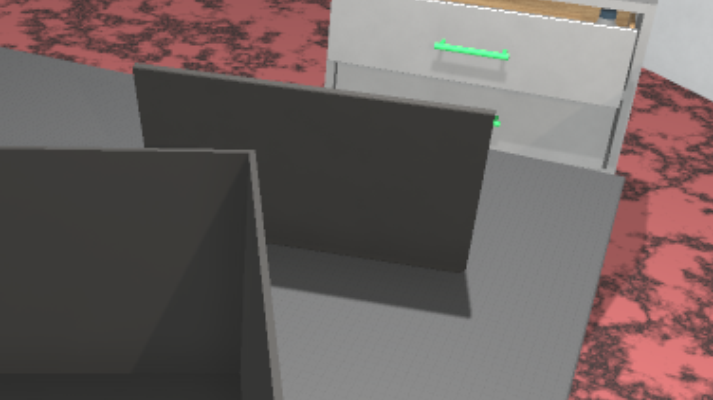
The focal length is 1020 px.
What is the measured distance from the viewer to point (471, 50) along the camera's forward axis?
1.822 meters

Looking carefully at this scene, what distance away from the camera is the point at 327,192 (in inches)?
40.84

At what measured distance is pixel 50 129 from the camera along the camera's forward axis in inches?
51.65

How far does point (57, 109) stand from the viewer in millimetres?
1371

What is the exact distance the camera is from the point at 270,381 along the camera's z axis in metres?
0.560

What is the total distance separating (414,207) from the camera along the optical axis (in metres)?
1.032

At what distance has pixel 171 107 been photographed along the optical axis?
0.991 m
